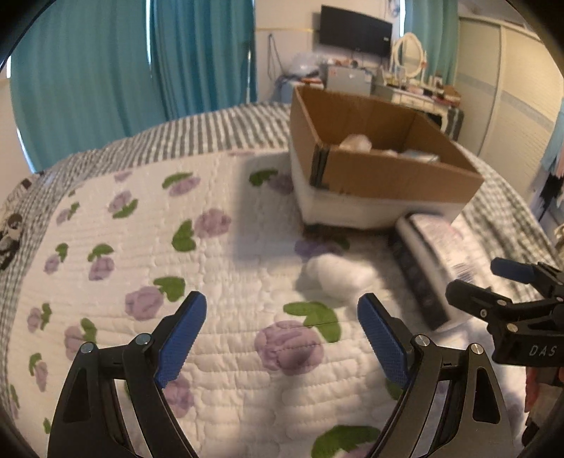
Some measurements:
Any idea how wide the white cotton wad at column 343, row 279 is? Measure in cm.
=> It measures about 3 cm.
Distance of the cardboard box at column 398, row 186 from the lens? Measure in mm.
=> The camera is 167 mm from the cardboard box at column 398, row 186.
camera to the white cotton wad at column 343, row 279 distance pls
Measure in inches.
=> 6 in from the camera.
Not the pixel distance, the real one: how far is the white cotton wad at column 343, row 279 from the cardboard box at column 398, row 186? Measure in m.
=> Looks like 0.09 m.
